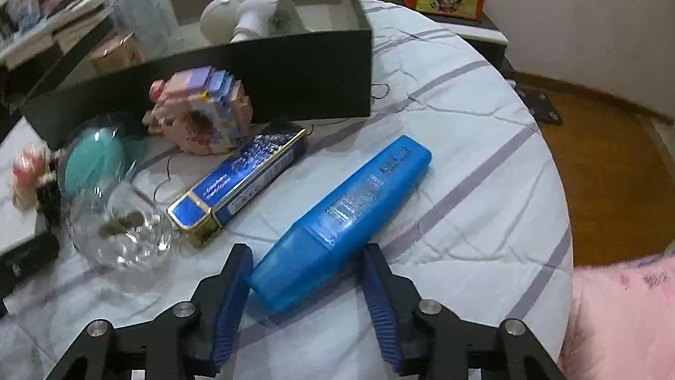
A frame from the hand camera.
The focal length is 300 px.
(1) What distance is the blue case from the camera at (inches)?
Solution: 4.4
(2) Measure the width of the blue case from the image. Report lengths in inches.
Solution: 1.0
